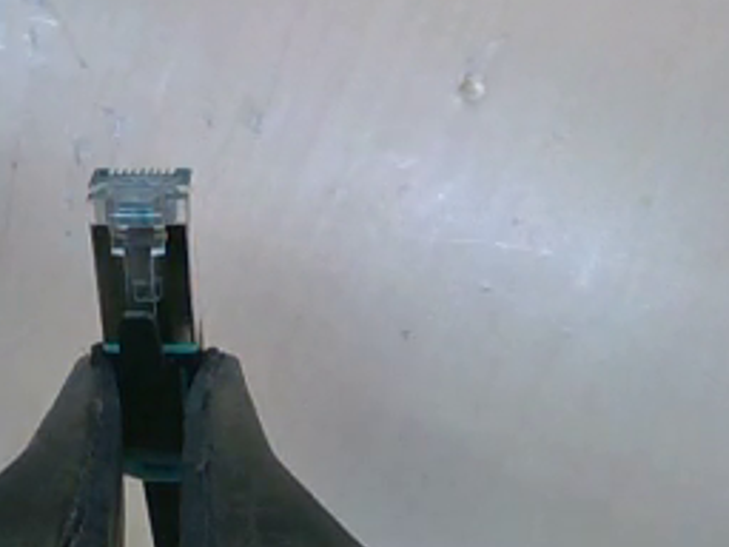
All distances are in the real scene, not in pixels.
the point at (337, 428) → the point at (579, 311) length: 0.054 m
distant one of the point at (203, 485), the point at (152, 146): the point at (152, 146)
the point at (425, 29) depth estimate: 0.222 m
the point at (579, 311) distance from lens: 0.233 m
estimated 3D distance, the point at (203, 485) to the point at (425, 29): 0.144 m
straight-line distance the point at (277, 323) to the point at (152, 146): 0.042 m
